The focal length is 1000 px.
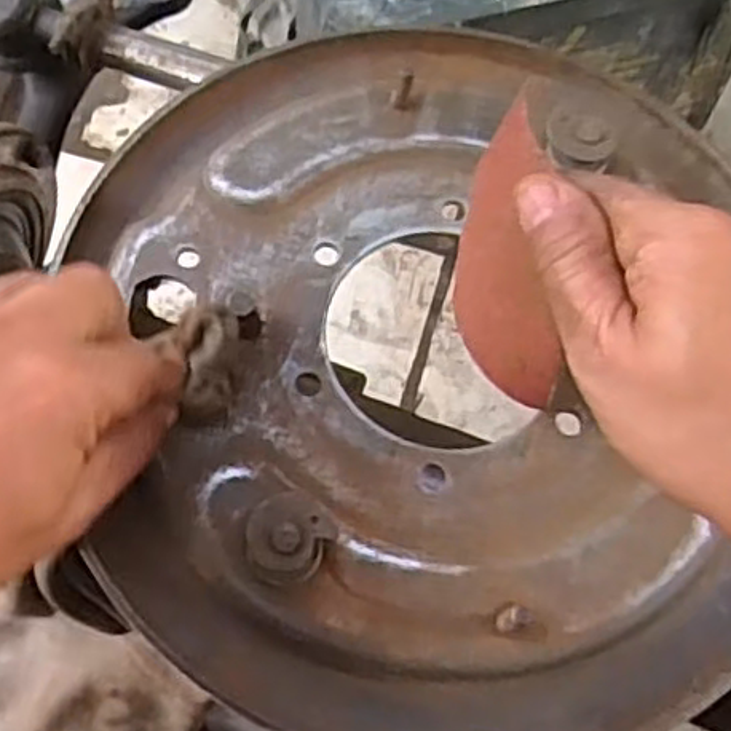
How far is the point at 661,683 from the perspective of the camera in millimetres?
362

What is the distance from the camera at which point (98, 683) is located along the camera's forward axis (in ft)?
1.76

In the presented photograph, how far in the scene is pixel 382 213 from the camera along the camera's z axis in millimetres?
409

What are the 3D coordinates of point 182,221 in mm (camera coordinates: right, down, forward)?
(-74, -58, 398)

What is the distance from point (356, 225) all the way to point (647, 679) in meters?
0.20

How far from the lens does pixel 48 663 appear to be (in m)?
0.55

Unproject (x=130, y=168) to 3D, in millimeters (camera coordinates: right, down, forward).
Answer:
(-100, -83, 414)

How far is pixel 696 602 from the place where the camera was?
14.39 inches

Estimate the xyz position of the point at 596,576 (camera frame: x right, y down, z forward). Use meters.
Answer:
(0.080, 0.073, 0.359)

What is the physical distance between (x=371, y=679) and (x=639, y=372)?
152 mm

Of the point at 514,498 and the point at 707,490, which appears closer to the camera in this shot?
the point at 707,490

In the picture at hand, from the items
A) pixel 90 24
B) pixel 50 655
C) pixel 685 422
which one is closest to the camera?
pixel 685 422

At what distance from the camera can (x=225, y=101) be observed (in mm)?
432

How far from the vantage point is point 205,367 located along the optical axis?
0.36 meters

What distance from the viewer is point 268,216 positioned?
40.3 cm

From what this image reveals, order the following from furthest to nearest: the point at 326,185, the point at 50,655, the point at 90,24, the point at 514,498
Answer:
the point at 50,655 → the point at 90,24 → the point at 326,185 → the point at 514,498

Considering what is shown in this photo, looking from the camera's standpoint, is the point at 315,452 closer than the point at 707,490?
No

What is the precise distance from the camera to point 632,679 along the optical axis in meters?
0.36

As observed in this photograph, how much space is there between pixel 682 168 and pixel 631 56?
0.35 metres

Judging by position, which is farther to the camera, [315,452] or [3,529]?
[315,452]

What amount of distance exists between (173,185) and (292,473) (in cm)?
13.8

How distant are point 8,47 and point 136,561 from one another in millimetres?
276
